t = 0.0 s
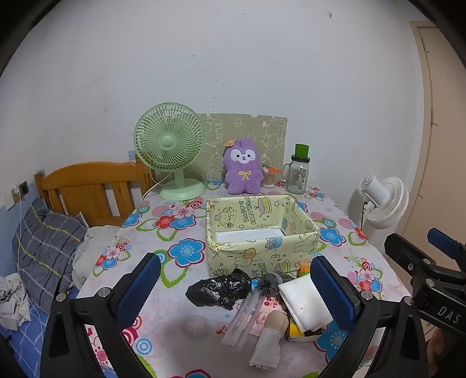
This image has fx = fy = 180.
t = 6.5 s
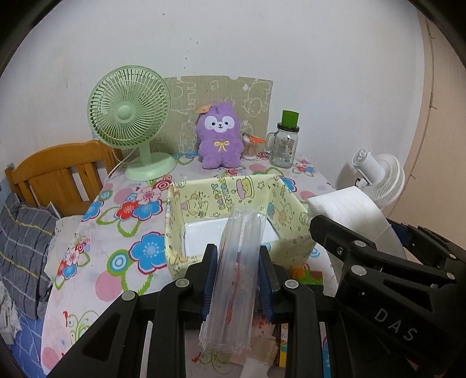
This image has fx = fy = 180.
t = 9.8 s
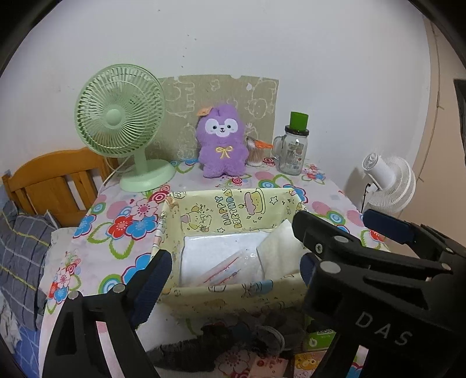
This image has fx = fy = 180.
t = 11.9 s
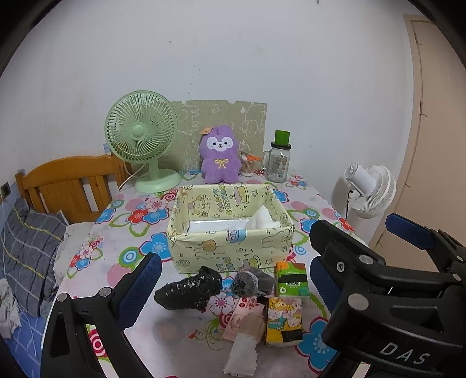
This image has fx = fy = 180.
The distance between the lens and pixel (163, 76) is 50.4 cm.
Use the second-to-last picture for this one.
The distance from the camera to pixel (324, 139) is 62.0 cm.
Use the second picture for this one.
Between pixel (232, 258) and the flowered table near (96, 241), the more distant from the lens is the flowered table near (96, 241).
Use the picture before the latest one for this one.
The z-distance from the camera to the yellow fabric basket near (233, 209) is 27.5 cm.
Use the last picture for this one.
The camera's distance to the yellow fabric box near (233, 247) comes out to 26.5 cm.
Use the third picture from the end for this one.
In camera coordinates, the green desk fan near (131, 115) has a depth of 31.9 cm.
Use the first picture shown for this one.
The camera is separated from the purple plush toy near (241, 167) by 62.8 cm.
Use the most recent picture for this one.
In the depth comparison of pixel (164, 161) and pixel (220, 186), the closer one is pixel (220, 186).
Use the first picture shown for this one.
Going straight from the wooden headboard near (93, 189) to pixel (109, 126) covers 32.9 cm.
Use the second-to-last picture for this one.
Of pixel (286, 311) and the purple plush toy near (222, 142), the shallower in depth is pixel (286, 311).
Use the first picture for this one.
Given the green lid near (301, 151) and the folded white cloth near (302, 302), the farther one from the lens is the green lid.
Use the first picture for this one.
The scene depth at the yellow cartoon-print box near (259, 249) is 27.0 cm.
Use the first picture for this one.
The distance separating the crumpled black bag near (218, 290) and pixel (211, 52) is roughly 77.6 cm.
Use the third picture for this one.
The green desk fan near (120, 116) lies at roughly 26.8 cm from the camera.
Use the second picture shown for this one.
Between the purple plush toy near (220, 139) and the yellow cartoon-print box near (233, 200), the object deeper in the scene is the purple plush toy.
